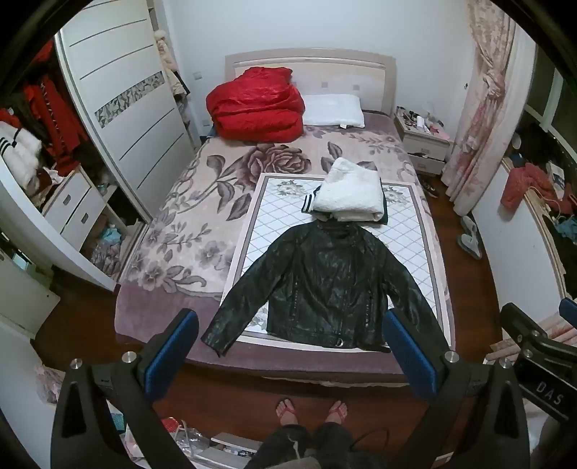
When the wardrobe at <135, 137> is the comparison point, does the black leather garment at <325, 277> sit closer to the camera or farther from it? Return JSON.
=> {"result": "closer"}
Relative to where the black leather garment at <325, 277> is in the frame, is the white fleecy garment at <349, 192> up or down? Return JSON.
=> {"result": "up"}
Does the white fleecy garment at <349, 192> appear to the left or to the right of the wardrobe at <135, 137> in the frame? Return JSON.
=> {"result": "right"}
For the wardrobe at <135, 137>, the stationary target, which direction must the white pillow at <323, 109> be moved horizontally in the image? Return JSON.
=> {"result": "left"}
